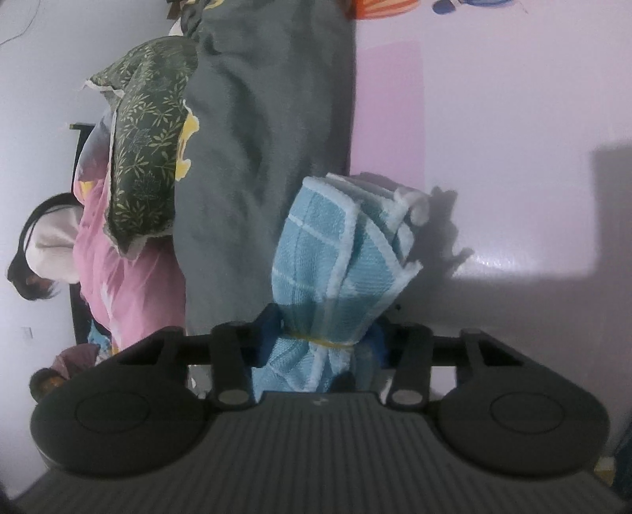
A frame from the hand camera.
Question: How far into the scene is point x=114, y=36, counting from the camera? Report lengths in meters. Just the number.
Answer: 1.551

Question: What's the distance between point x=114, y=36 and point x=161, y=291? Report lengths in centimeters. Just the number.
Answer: 269.2

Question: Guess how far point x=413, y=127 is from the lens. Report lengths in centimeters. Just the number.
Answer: 15.6

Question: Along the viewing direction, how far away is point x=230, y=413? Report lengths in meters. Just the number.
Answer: 0.051

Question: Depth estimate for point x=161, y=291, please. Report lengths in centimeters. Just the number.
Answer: 32.3

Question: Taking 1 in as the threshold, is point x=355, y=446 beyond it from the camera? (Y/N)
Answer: Y

